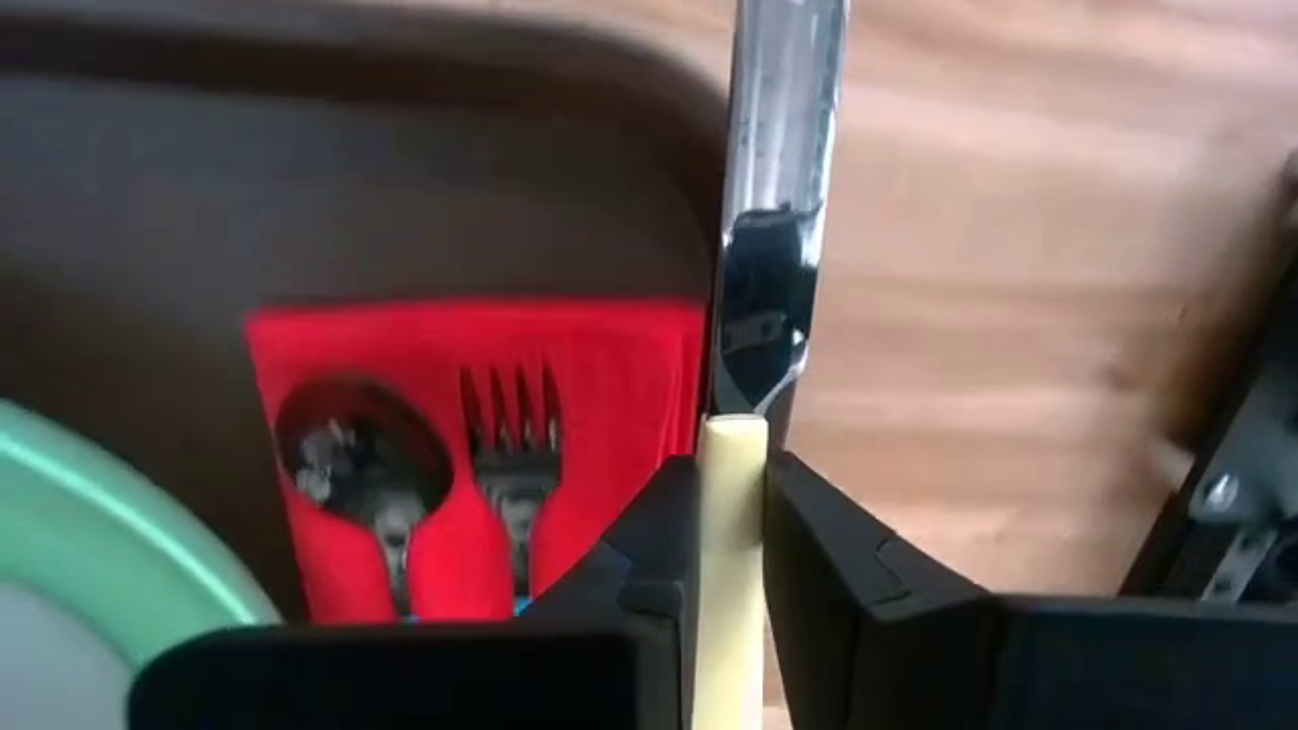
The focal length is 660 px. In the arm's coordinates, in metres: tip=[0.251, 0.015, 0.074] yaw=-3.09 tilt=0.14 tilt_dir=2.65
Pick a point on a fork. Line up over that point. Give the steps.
Fork: at (516, 455)
Spot straight below the gripper: (664, 312)
Error right in the picture: about -0.043 m
Error up in the picture: about -0.039 m
Picture right, in the arm's axes = (cos(yaw), sin(yaw)) = (cos(-3.09), sin(-3.09)) = (-0.999, -0.052)
Picture up, in the arm's axes = (-sin(yaw), cos(yaw)) = (0.052, -0.999)
Move = error right * picture right + error up * picture up = -0.043 * (-0.999, -0.052) + (-0.039) * (0.052, -0.999) = (0.041, 0.041) m
Goal = tip + move = (0.251, 0.015) + (0.041, 0.041) = (0.292, 0.056) m
Distance to move = sqrt(0.041^2 + 0.041^2) = 0.058 m
Lined up to begin with (within 0.02 m)? 0.058 >= 0.02, so no
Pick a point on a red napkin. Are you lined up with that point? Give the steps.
Red napkin: at (619, 347)
Spot straight below the gripper: (664, 312)
Error right in the picture: about -0.013 m
Error up in the picture: about -0.007 m
Picture right, in the arm's axes = (cos(yaw), sin(yaw)) = (cos(-3.09), sin(-3.09)) = (-0.999, -0.052)
Picture up, in the arm's axes = (-sin(yaw), cos(yaw)) = (0.052, -0.999)
Move = error right * picture right + error up * picture up = -0.013 * (-0.999, -0.052) + (-0.007) * (0.052, -0.999) = (0.013, 0.008) m
Goal = tip + move = (0.251, 0.015) + (0.013, 0.008) = (0.264, 0.023) m
Distance to move = sqrt(0.013^2 + 0.008^2) = 0.015 m
Lined up (within 0.02 m)? 0.015 < 0.02, so yes
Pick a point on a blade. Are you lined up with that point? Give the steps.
Blade: at (785, 82)
Spot straight below the gripper: (664, 312)
Error right in the picture: about 0.008 m
Error up in the picture: about 0.061 m
Picture right, in the arm's axes = (cos(yaw), sin(yaw)) = (cos(-3.09), sin(-3.09)) = (-0.999, -0.052)
Picture up, in the arm's axes = (-sin(yaw), cos(yaw)) = (0.052, -0.999)
Move = error right * picture right + error up * picture up = 0.008 * (-0.999, -0.052) + 0.061 * (0.052, -0.999) = (-0.005, -0.061) m
Goal = tip + move = (0.251, 0.015) + (-0.005, -0.061) = (0.246, -0.046) m
Distance to move = sqrt((-0.005)^2 + (-0.061)^2) = 0.061 m
Lined up (within 0.02 m)? 0.061 >= 0.02, so no
